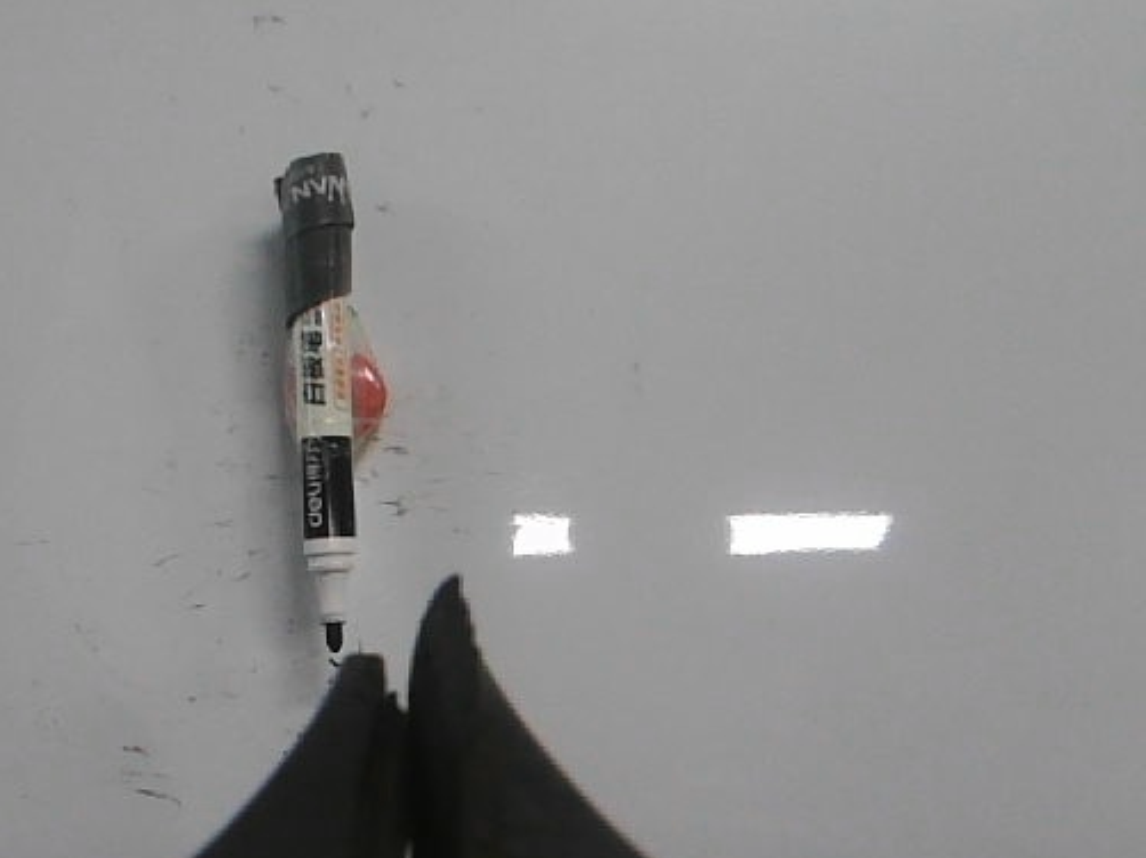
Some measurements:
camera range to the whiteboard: 339 mm
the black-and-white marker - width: 16 mm
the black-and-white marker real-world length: 129 mm
